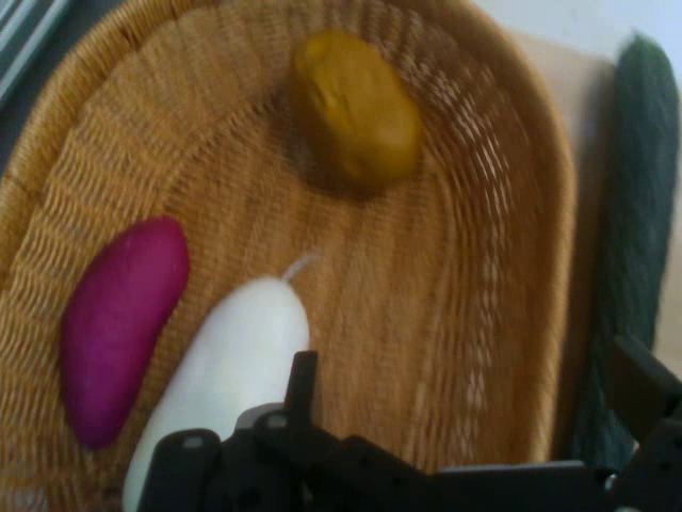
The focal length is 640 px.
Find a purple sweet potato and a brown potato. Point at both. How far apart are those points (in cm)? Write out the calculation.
Purple sweet potato: at (117, 320), depth ≈ 30.6 cm
Brown potato: at (356, 106), depth ≈ 33.5 cm
Difference in the image plane ≈ 15.7 cm
Depth difference = 33.5 − 30.6 = 2.9 cm
Distance = √(difference in the image plane² + depth difference²) = √(15.7² + 2.9²) = 16.0 cm
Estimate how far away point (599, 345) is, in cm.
32.2
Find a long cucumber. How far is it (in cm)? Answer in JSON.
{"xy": [640, 193], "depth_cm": 33.8}
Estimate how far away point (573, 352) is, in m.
0.335
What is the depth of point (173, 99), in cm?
37.5
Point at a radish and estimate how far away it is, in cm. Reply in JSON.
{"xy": [229, 363], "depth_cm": 28.8}
